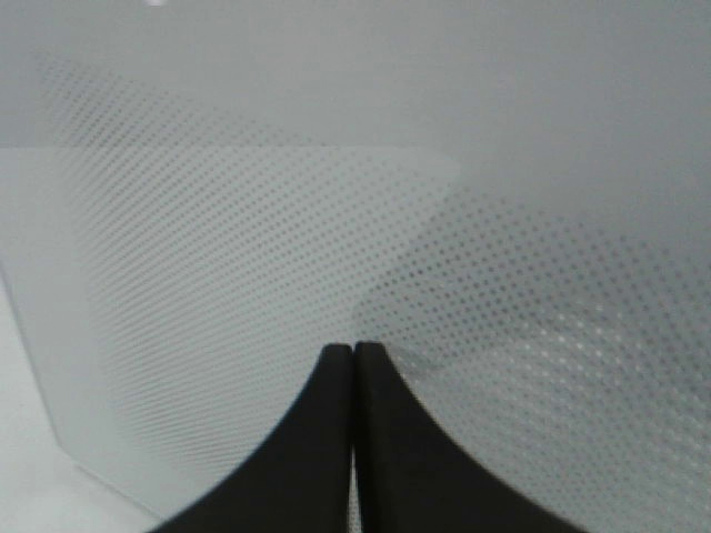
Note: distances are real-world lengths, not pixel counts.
- Distance (the spot at pixel <100, 508>, the spot at pixel <288, 485>): 234 millimetres
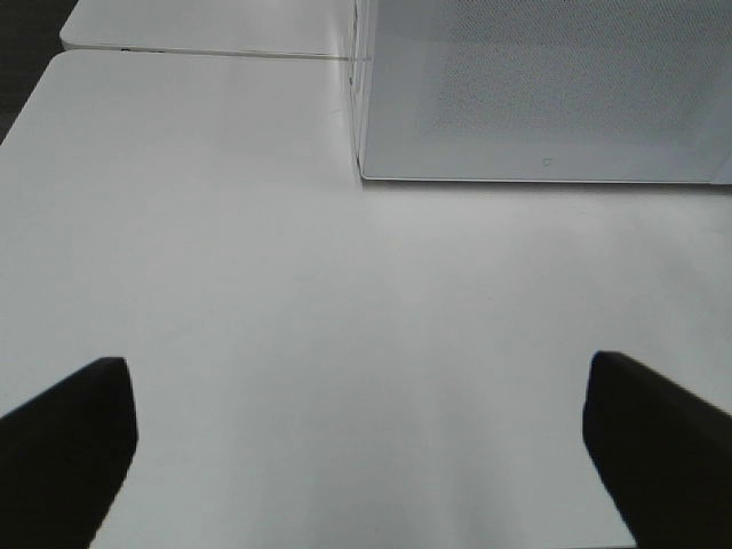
- Distance (the spot at pixel <63, 259>, the spot at pixel <328, 110>): 302 millimetres
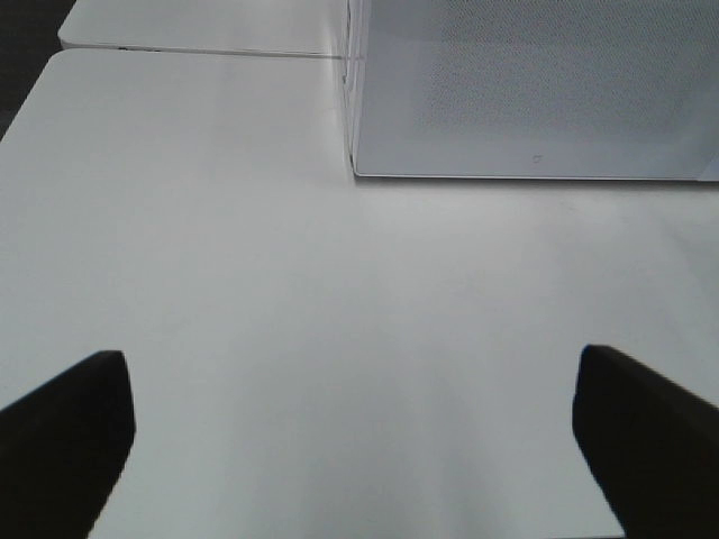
- Distance (the spot at pixel <542, 98>, the spot at pixel <128, 177>): 379 millimetres
